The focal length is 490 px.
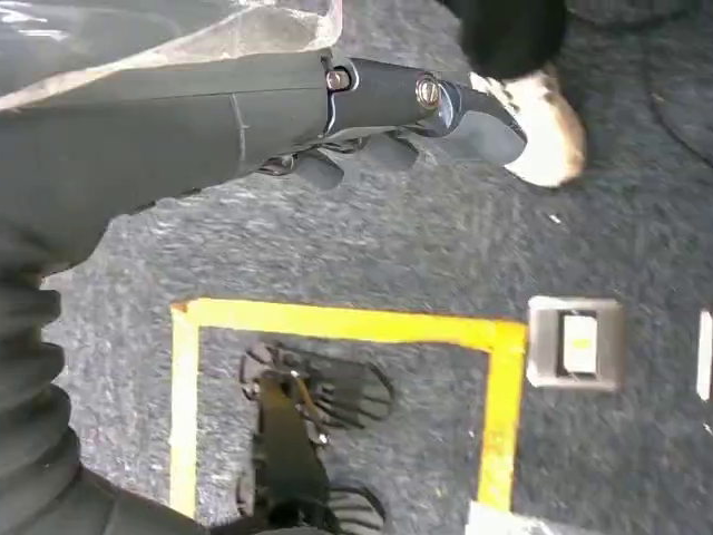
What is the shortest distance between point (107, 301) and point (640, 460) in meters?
0.869

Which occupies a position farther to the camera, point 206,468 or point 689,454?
point 206,468

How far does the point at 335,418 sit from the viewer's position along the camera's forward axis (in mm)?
730

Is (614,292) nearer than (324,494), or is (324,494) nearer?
(324,494)

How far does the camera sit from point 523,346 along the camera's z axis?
0.664 meters

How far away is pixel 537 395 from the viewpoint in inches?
26.11

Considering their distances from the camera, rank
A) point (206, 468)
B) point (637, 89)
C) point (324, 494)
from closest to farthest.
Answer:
point (324, 494) → point (637, 89) → point (206, 468)

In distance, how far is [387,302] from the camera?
0.714m

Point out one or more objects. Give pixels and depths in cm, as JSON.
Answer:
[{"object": "yellow taped square", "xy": [342, 334], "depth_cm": 73.6}]

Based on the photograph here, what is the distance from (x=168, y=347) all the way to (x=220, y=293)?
137 millimetres

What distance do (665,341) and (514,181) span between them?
0.291 metres

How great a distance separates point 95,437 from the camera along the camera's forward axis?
88.5cm

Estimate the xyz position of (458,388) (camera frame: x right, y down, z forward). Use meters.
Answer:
(0.148, 0.175, 0.693)

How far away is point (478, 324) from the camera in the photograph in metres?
0.680

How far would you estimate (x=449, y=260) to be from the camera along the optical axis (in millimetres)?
684

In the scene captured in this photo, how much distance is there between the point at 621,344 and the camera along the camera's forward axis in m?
0.629

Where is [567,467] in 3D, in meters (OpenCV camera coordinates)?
(0.296, 0.280, 0.659)

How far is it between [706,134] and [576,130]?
0.571ft
